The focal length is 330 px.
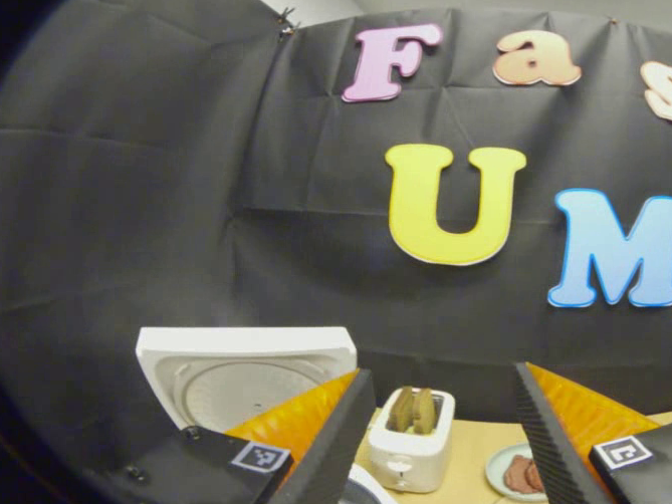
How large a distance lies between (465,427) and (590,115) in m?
0.972

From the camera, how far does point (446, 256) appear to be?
737mm

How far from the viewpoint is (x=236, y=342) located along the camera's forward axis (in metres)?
0.323

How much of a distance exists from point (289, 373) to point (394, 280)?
19.77 inches

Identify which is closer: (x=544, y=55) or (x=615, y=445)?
(x=615, y=445)

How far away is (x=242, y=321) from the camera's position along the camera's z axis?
101.3 centimetres

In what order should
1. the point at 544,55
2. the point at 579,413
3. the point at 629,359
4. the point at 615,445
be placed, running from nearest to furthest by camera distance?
the point at 615,445, the point at 579,413, the point at 629,359, the point at 544,55

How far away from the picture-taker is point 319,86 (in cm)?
92.3

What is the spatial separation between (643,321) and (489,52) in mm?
943

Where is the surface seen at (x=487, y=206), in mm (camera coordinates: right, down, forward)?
(354, -123, 688)

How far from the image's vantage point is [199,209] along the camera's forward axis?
2.939 ft

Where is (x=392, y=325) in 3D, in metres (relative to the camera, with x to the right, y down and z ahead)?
(0.137, 0.218, 0.804)

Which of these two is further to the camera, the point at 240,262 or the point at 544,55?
the point at 240,262

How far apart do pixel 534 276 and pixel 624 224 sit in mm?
270

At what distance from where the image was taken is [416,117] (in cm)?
79.0

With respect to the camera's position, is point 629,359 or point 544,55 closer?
point 629,359

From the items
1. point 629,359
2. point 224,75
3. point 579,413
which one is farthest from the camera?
point 224,75

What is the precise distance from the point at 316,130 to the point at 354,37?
40.6cm

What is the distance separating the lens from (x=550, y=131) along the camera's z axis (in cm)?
60.7

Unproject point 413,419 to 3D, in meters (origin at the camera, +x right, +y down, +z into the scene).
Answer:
(0.112, 0.340, 0.492)

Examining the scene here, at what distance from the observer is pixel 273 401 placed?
14.11 inches

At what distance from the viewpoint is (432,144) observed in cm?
76.7

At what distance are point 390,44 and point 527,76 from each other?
45.4 centimetres
